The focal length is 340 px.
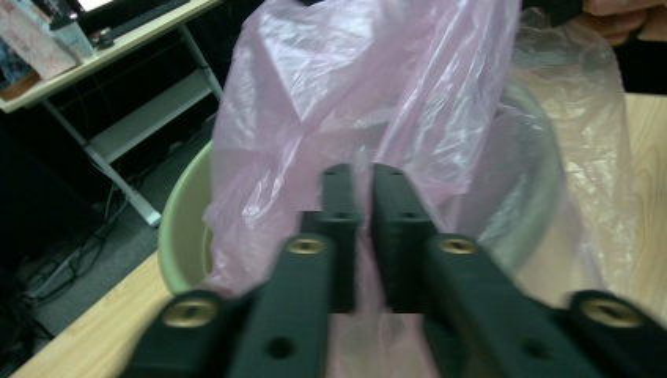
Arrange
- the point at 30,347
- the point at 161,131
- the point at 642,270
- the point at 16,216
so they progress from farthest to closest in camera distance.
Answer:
the point at 161,131 > the point at 16,216 > the point at 30,347 > the point at 642,270

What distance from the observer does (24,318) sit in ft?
4.192

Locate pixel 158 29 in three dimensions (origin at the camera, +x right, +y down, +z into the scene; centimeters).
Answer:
(-71.7, -65.4, 138.5)

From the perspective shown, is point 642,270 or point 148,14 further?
point 148,14

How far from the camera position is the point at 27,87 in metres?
1.175

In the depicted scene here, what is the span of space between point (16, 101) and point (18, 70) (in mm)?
183

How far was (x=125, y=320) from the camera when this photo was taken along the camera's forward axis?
41.5cm

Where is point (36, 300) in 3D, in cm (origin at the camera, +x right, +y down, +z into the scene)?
(-128.9, 48.2, 147.2)

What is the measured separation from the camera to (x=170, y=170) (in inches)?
77.31

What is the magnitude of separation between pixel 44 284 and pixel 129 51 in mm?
1110

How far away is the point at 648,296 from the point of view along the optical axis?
271 millimetres

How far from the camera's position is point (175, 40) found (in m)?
1.838

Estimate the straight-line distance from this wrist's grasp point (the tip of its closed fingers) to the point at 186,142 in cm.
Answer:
227.8

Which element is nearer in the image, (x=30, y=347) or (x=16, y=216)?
(x=30, y=347)

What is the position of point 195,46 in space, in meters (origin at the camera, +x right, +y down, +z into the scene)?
(-0.752, -0.778, 1.853)

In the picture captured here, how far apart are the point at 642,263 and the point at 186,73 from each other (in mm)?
2146

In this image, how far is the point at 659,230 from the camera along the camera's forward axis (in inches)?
12.00

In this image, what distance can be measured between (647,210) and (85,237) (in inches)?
82.07

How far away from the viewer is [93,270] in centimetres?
152.3

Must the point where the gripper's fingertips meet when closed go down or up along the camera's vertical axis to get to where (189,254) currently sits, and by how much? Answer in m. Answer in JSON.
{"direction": "down", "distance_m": 0.030}

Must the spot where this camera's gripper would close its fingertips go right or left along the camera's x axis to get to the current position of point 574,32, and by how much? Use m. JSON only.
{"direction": "right", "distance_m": 0.145}

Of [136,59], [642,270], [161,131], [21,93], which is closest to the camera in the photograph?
[642,270]

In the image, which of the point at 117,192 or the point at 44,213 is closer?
the point at 44,213

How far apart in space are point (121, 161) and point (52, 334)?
0.918 meters

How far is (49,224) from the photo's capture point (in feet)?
4.914

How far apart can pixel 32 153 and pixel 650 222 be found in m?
1.734

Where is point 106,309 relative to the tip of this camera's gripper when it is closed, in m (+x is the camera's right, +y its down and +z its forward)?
(-0.303, 0.148, 0.324)
